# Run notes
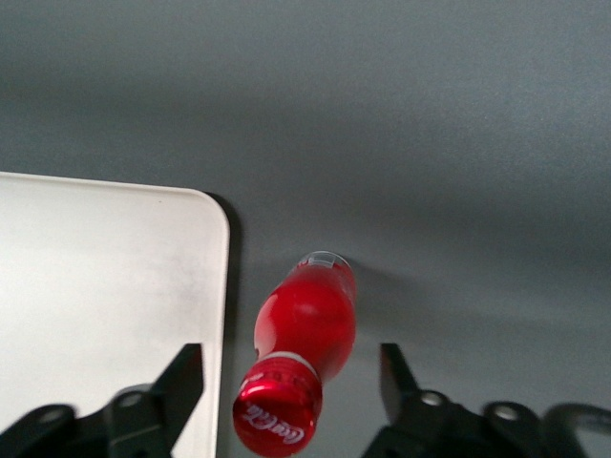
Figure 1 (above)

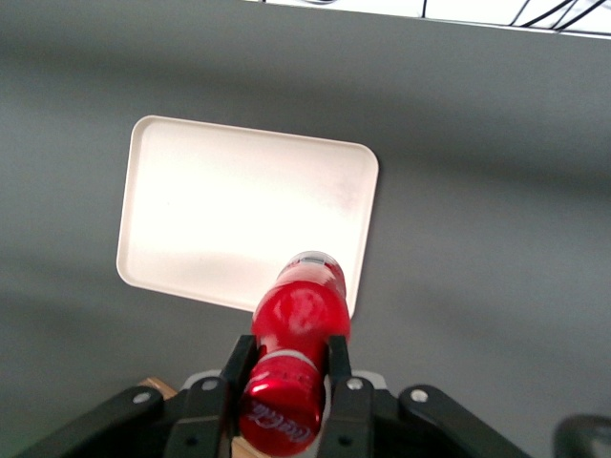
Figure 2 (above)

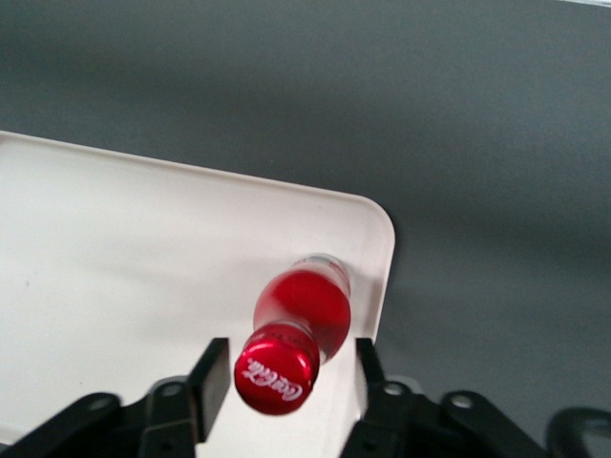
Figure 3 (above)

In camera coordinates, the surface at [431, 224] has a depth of 29.7 cm.
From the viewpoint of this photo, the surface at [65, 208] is 31.7 cm away.
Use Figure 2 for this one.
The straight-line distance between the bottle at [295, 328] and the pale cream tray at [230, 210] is 42.5 cm.
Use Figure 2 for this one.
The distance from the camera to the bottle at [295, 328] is 14.6 cm.
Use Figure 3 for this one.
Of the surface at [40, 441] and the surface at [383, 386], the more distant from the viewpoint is the surface at [383, 386].
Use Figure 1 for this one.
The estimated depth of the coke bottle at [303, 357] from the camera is 13.0 cm.
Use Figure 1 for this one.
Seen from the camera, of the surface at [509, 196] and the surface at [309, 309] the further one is the surface at [509, 196].
